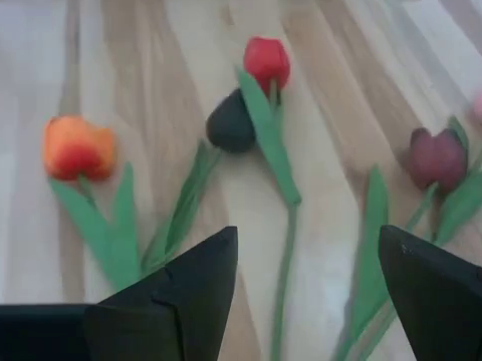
How far in front of the end effector tip, along its axis, is the long green stem located at (x=289, y=247)? In millimetres, please. Tell me briefly.
=> Approximately 84 millimetres.
How far ahead of the fingertips is the dark red tulip located at (x=436, y=160), measured along the gripper's pointing direction? In millimetres, please. Tell me briefly.
=> About 108 millimetres along the axis.
Do I correct left or right to get aligned with the dark red tulip located at (x=436, y=160)? Tell me briefly.
=> Right for the dark red tulip located at (x=436, y=160).
Aligning with the long green stem located at (x=289, y=247). Lateral correction? Vertical correction? In millimetres, please. Answer in a sentence.
=> I'd say 3 millimetres left and 57 millimetres down.
